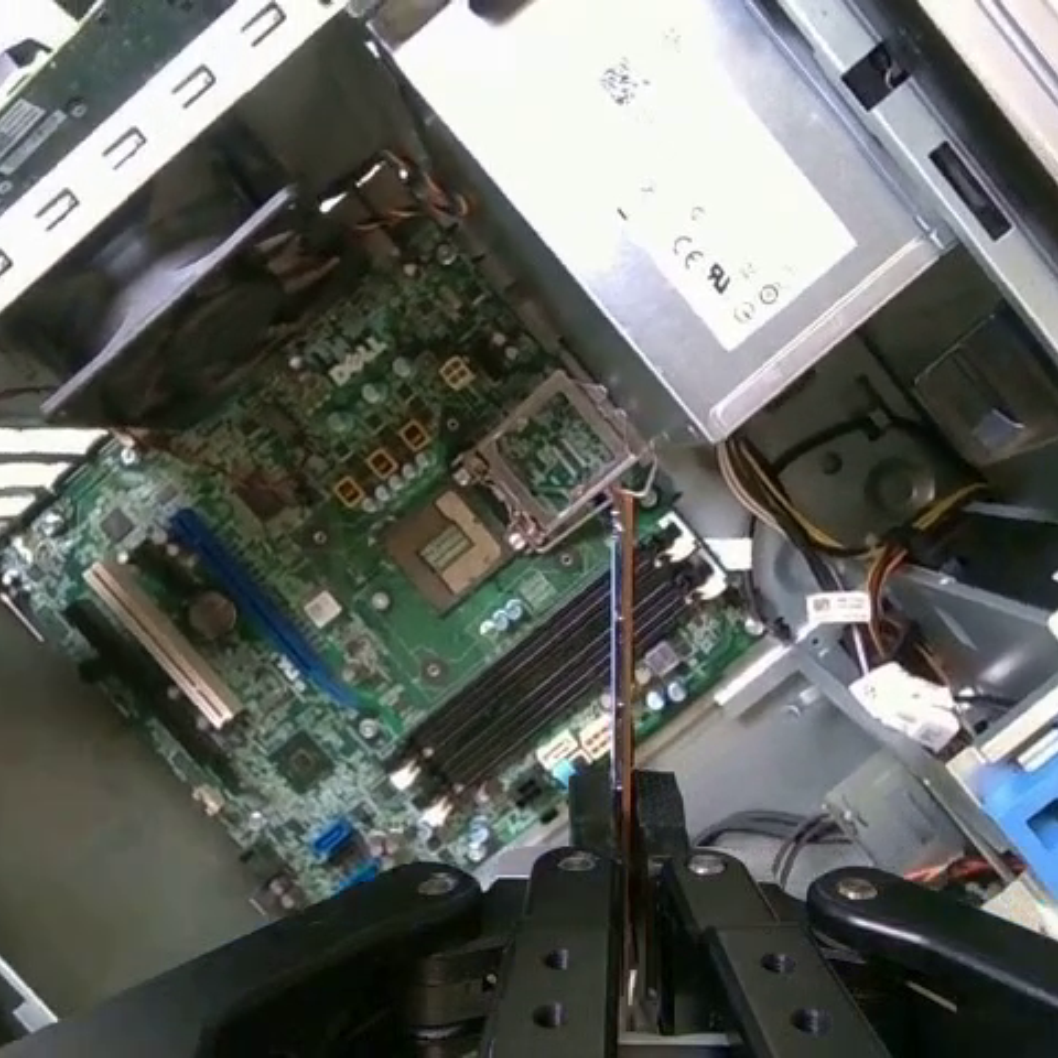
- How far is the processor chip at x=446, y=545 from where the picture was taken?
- 37.1 centimeters
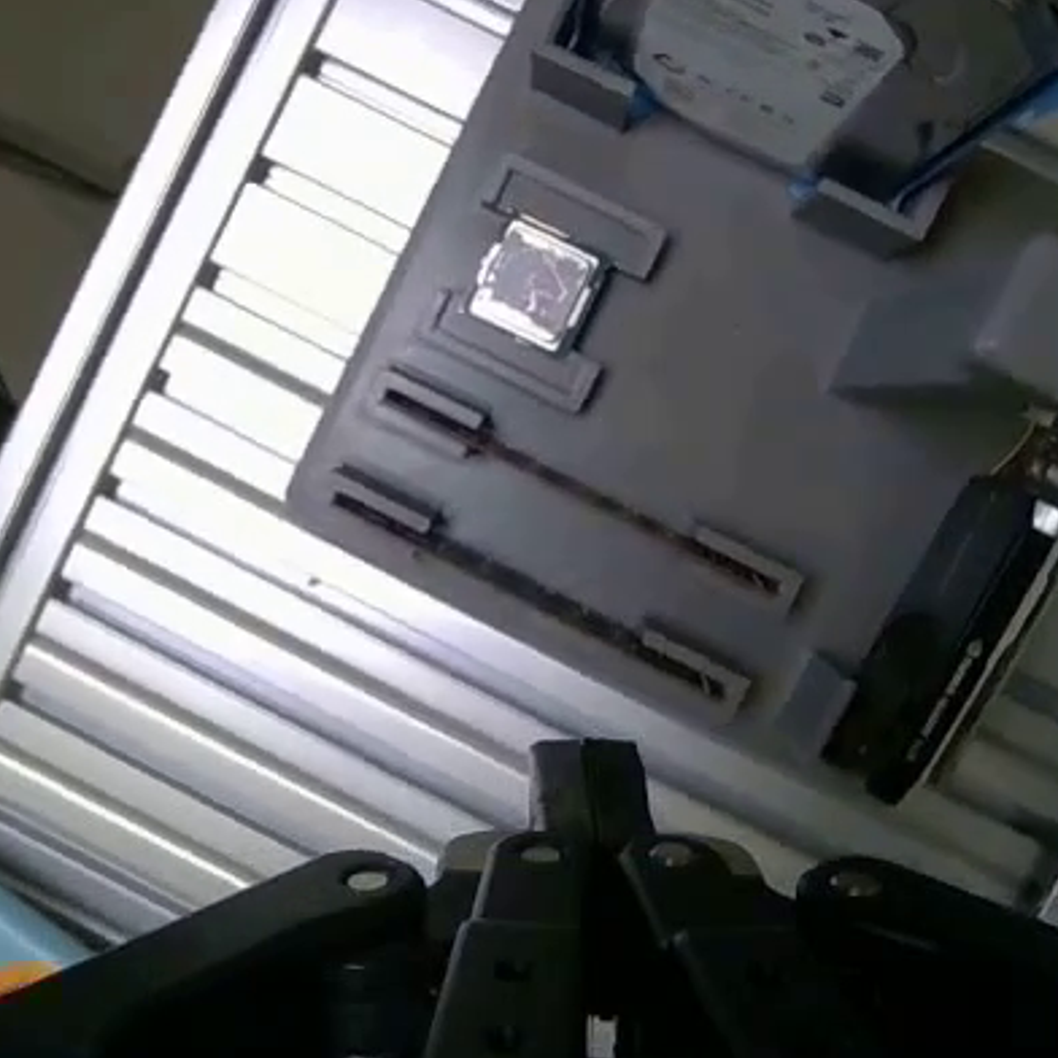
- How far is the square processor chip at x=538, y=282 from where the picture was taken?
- 33.5 centimeters
